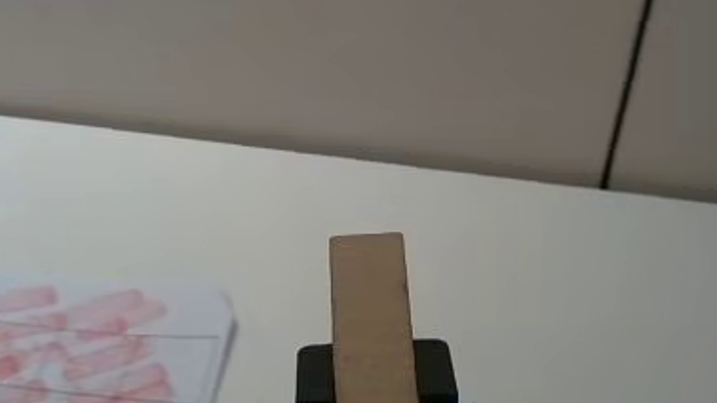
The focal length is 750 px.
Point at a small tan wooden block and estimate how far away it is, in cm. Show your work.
Location: (369, 301)
Opposite edges: (334, 347), (412, 341)
Size in pixels = √((412 − 334)² + (347 − 341)²) = 78 px
Physical size ≈ 1.7 cm
Distance = focal length × physical size / size in pixels = 750 × 1.7 / 78 = 16.3 cm
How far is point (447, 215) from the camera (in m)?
0.40
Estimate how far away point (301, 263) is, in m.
0.38
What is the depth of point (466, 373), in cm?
33.1
